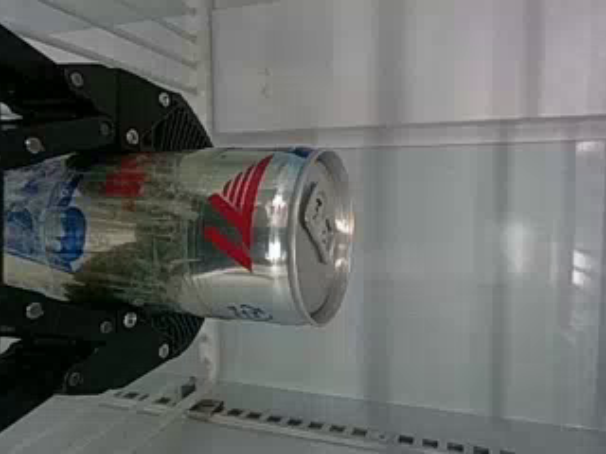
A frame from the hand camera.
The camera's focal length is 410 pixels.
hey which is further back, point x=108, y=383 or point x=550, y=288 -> Point x=550, y=288
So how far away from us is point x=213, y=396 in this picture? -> 30.1 centimeters
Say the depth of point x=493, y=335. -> 25.0 centimeters
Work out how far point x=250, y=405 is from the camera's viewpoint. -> 28.7 centimeters
